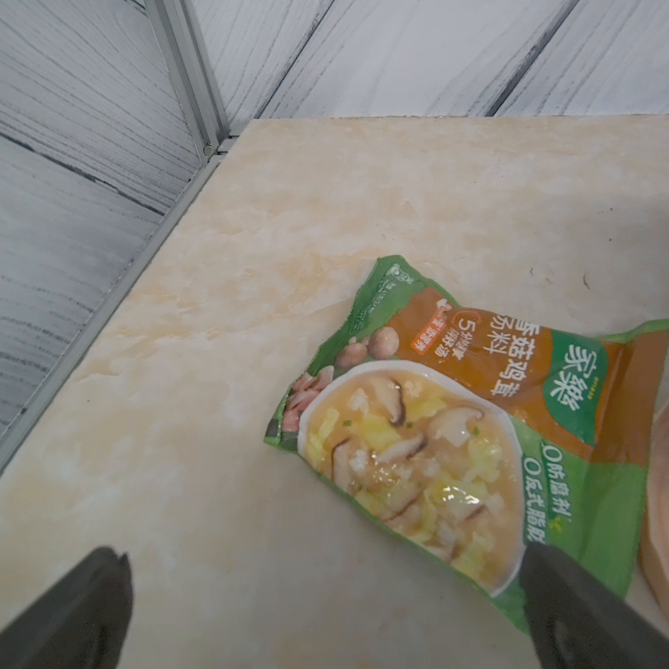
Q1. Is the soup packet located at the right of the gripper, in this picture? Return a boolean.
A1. true

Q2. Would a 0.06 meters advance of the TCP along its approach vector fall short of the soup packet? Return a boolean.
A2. true

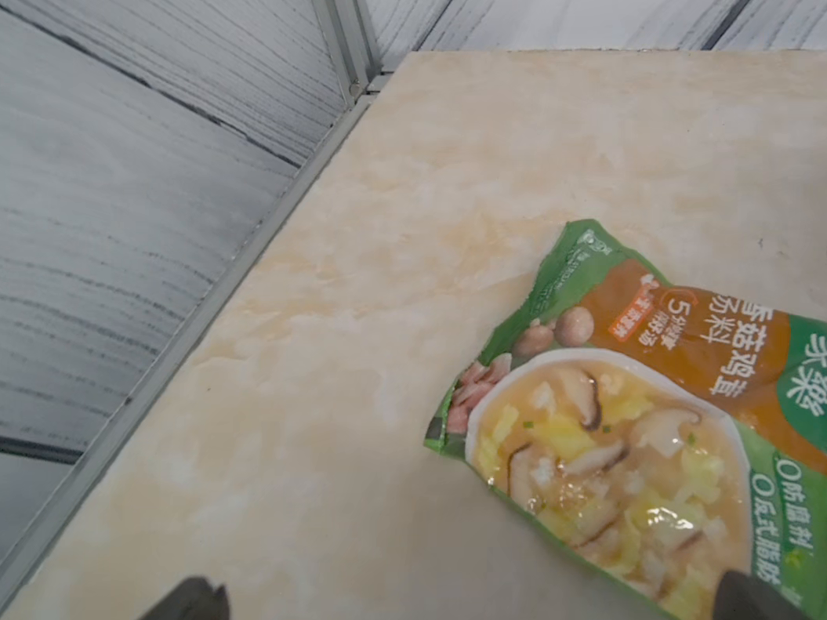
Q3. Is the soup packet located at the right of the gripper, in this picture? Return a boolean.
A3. true

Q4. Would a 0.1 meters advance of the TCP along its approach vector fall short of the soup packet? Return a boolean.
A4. false

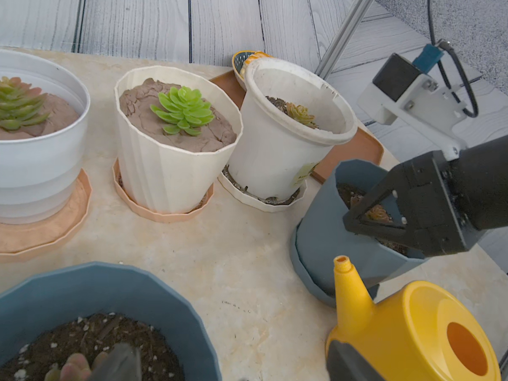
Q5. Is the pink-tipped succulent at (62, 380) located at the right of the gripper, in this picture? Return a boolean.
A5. false

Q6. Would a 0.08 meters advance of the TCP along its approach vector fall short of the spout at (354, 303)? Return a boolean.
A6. true

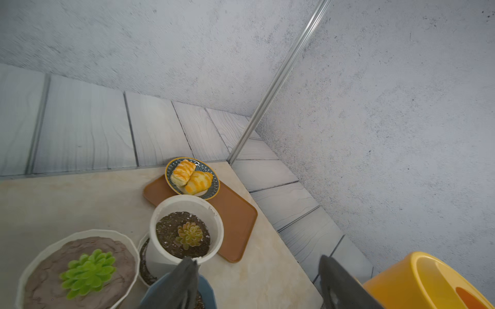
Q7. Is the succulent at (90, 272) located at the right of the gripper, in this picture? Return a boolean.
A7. false

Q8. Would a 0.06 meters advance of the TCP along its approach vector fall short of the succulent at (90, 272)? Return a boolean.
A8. true

